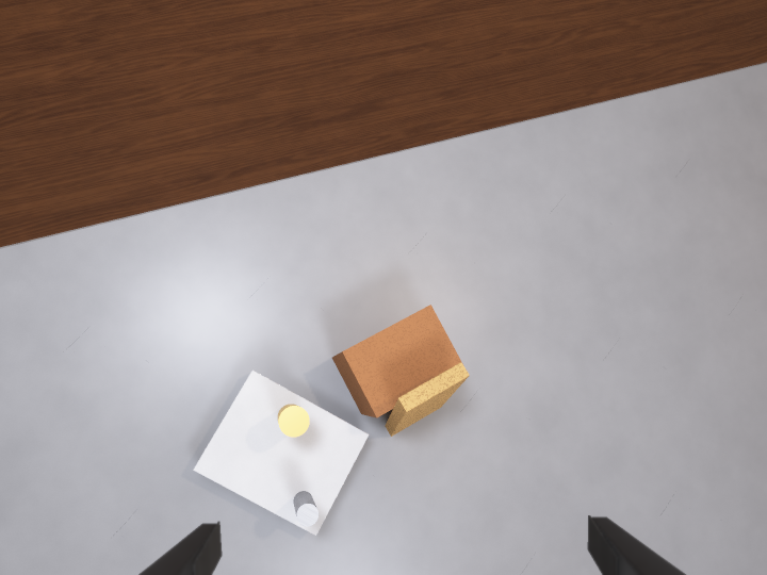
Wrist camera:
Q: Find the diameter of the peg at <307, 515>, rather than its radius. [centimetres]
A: 1.5
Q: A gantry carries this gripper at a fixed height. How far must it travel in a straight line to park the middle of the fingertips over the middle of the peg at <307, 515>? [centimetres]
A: 4.6
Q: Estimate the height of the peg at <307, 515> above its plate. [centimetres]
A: 5.4
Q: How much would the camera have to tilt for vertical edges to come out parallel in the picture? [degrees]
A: 75
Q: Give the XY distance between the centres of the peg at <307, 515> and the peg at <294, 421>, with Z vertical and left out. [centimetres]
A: 6.6
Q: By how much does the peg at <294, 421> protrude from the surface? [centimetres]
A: 6.6
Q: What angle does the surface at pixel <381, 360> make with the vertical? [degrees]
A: 90
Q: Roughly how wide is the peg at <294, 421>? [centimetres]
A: 2.1
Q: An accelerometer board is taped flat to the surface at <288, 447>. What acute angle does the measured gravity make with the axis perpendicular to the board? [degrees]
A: 0
